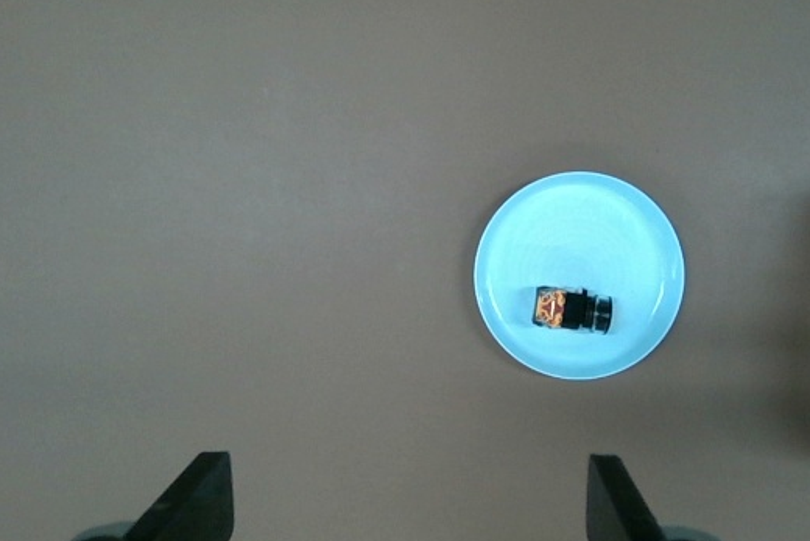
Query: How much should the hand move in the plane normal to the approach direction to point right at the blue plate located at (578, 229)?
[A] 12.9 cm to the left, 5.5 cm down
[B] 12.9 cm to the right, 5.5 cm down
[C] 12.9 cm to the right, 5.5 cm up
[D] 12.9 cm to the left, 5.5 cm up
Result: [C]
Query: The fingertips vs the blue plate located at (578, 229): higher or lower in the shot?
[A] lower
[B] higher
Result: [A]
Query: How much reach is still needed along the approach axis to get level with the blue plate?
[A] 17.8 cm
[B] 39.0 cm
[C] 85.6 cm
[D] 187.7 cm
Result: [B]
